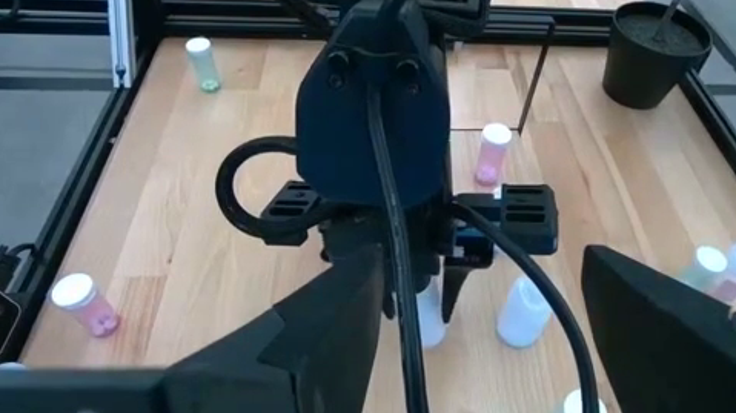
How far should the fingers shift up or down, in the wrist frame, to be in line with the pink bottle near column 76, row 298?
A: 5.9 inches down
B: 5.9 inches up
A

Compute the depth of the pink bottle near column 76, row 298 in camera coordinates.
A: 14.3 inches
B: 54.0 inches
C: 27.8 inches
A

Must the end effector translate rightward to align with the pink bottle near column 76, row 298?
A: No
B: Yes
A

